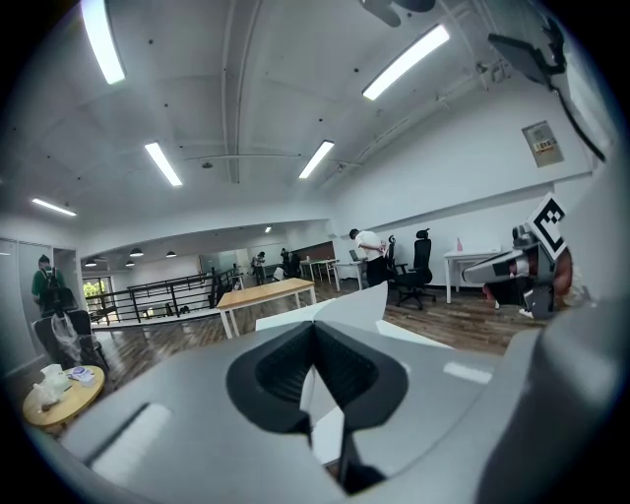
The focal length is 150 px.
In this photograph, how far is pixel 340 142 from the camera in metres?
2.37

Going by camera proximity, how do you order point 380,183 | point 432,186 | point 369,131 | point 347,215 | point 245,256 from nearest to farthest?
point 432,186 → point 369,131 → point 380,183 → point 347,215 → point 245,256

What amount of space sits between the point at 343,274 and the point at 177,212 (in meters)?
4.47

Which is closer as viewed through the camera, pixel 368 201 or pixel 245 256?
pixel 368 201

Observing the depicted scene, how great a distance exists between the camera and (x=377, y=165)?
2.48 metres

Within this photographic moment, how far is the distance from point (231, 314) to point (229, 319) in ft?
3.19

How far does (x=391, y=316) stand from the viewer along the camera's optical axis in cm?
169.5

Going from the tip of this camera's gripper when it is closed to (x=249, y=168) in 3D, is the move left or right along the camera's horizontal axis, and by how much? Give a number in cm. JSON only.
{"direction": "left", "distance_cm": 132.8}

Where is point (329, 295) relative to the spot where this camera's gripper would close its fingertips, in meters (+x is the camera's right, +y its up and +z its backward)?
(0.376, -0.923, -2.981)

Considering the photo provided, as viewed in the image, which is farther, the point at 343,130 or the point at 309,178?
the point at 309,178

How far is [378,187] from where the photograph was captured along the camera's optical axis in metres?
2.59

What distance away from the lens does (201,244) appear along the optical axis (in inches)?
149.17

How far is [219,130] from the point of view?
5.484 feet

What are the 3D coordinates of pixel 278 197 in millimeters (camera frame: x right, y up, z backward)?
(-829, 1331, -3473)

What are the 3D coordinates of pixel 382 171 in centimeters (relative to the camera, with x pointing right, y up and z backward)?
(134.3, 150.4, -243.1)

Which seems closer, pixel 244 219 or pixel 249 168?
pixel 249 168

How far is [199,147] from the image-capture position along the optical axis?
1828mm

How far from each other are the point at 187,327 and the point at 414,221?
4593mm

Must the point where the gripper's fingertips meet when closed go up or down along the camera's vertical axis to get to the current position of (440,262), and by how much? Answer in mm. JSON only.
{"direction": "down", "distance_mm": 127}

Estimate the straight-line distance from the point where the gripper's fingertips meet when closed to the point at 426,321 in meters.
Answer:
1.95

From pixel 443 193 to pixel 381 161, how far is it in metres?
1.29

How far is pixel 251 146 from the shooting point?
2170mm

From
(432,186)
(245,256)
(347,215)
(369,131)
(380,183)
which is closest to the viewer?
(432,186)

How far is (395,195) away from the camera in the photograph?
2329 millimetres

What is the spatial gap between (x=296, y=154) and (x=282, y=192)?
111.2cm

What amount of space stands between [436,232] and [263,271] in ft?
14.71

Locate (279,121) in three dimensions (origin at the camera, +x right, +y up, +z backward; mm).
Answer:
(-492, 1969, -1778)
